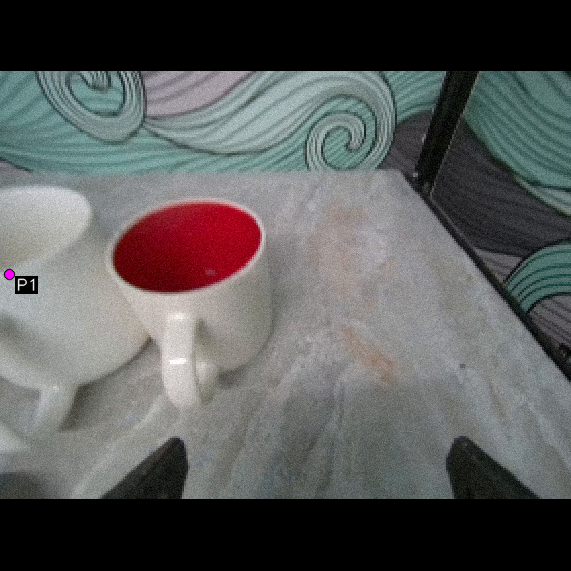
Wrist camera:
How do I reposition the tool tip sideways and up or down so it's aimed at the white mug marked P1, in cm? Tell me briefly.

Roughly 14.1 centimetres to the left and 4.4 centimetres up.

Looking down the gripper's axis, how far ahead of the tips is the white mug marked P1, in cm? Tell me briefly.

The white mug marked P1 is 5.1 centimetres ahead.

